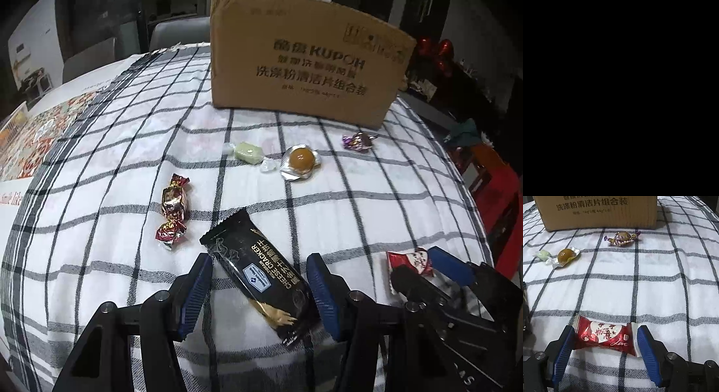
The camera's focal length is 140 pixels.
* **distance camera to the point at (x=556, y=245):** 0.232 metres
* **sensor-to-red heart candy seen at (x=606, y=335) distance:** 0.114 metres
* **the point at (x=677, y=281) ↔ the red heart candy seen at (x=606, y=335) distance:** 0.104 metres
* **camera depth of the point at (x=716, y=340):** 0.118 metres
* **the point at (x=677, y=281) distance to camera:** 0.161 metres
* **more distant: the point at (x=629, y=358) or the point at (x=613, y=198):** the point at (x=613, y=198)
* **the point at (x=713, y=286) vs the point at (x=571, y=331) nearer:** the point at (x=571, y=331)
